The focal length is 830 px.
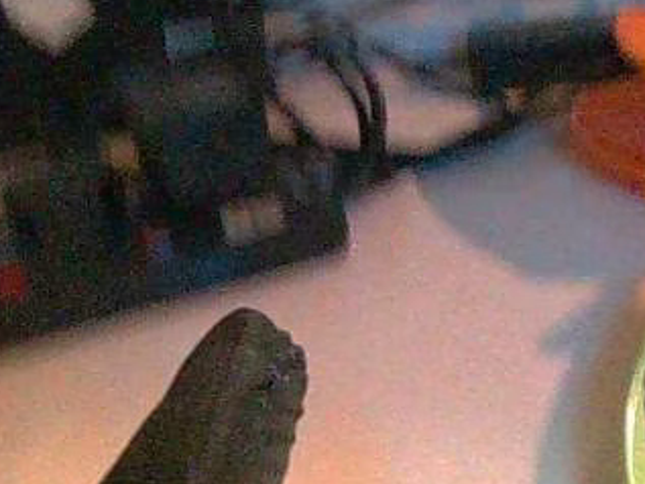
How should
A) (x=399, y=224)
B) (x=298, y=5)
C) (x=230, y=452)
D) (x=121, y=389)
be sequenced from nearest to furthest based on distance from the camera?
(x=230, y=452) < (x=121, y=389) < (x=399, y=224) < (x=298, y=5)

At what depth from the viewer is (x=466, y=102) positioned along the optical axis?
472mm

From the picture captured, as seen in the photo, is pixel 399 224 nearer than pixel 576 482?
No

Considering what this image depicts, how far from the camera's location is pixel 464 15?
536 millimetres

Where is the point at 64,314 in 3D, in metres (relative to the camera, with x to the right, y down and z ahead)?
(-0.093, 0.027, 0.305)

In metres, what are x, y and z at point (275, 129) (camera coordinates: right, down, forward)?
(-0.024, -0.058, 0.441)

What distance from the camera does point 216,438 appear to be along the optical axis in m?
0.074

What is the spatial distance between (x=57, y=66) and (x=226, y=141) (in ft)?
0.672

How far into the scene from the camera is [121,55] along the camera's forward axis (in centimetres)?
47.2

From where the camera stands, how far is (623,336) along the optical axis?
10.19 inches

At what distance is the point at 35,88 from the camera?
481 millimetres

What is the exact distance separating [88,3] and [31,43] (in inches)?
1.53

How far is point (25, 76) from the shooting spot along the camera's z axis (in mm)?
479

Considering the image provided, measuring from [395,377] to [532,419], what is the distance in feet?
0.156

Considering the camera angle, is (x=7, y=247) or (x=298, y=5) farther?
(x=298, y=5)

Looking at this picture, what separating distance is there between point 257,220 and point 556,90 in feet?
0.740

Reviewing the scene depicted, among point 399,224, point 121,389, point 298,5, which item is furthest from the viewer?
point 298,5

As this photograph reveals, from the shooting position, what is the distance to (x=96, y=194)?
0.317 meters

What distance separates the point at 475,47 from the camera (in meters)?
0.500

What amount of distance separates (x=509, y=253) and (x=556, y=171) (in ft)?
0.260

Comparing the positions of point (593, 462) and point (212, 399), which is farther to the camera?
point (593, 462)

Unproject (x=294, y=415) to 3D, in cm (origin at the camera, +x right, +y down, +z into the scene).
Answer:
(-0.3, 2.1, 9.7)

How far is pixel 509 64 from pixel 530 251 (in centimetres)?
20.5
